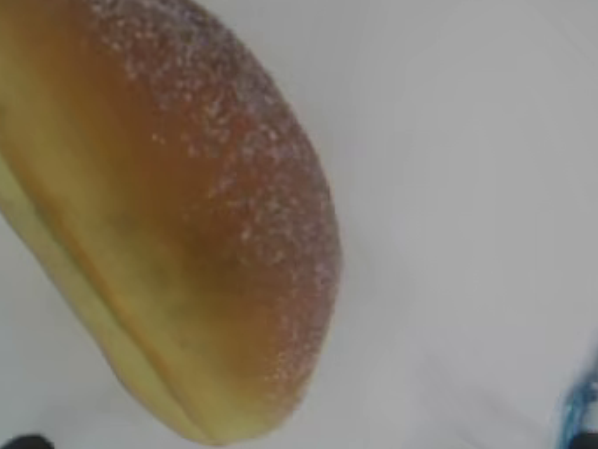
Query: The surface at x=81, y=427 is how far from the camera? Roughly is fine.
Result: 8 inches
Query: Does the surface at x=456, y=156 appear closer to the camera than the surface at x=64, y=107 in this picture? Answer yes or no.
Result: no
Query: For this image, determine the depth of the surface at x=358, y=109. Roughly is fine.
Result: 9 inches
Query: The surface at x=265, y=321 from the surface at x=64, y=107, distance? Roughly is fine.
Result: 2 inches
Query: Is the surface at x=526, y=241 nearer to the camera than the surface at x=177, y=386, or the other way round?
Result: the surface at x=177, y=386
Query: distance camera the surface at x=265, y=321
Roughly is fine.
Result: 7 inches
